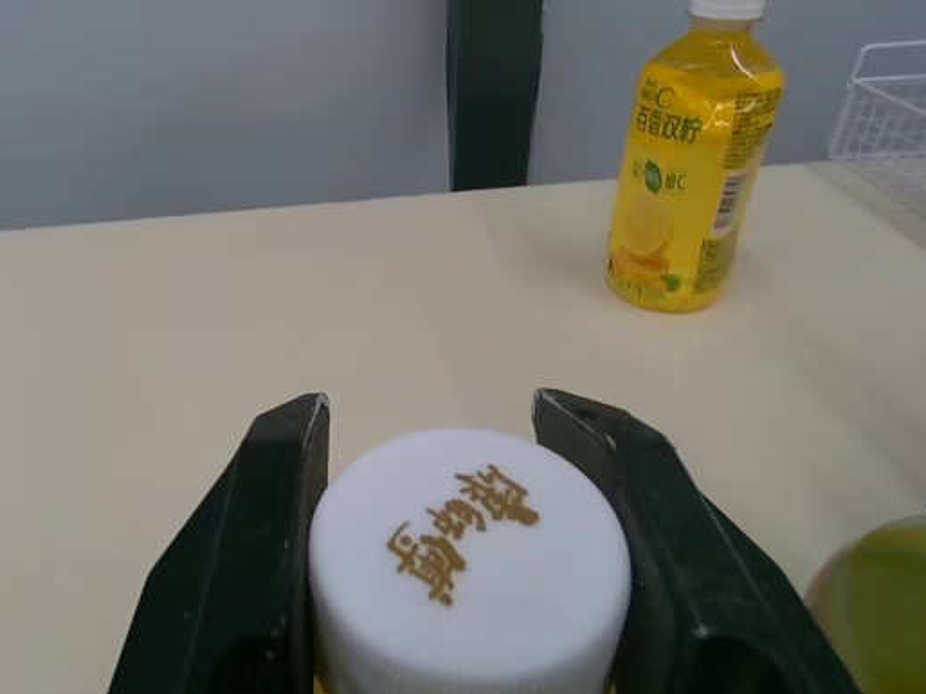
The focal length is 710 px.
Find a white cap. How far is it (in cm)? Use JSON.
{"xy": [471, 570], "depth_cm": 6.5}
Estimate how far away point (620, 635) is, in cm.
6.7
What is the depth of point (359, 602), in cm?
6.3
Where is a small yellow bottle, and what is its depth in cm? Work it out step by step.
Pixel: (690, 139)
Opposite edges: (630, 121), (763, 154)
Apparent span = √((763 - 630)² + (154 - 121)²) = 137 px
Physical span ≈ 6.2 cm
Depth = focal length · physical span / apparent span = 710 · 6.2 / 137 = 32.1 cm
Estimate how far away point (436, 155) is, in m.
0.661
